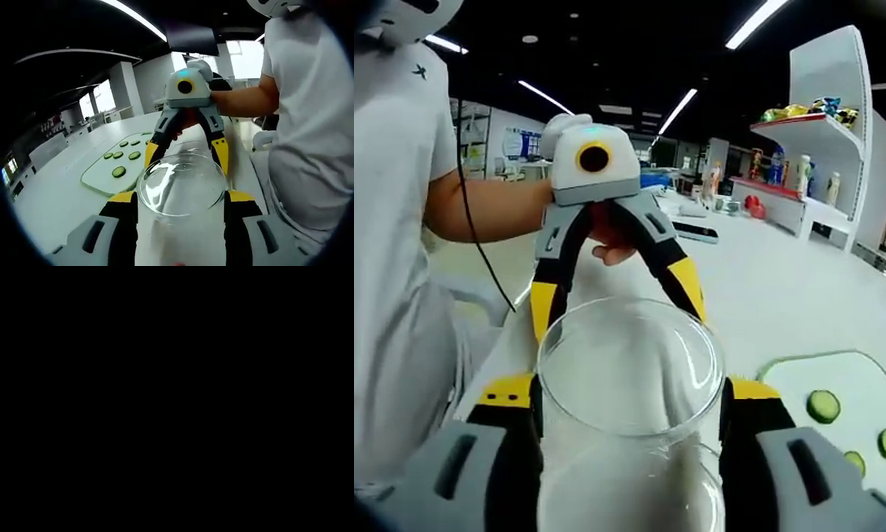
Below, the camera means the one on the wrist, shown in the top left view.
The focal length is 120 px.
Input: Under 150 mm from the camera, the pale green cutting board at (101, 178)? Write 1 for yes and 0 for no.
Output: 0
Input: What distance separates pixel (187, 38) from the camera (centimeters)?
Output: ~72.2 cm
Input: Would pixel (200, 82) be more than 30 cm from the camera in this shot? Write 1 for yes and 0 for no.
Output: 0
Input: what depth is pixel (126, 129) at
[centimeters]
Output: ~58.2 cm
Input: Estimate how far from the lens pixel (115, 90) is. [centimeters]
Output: ~401.6 cm
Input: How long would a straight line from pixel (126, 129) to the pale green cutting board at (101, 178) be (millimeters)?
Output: ~417 mm
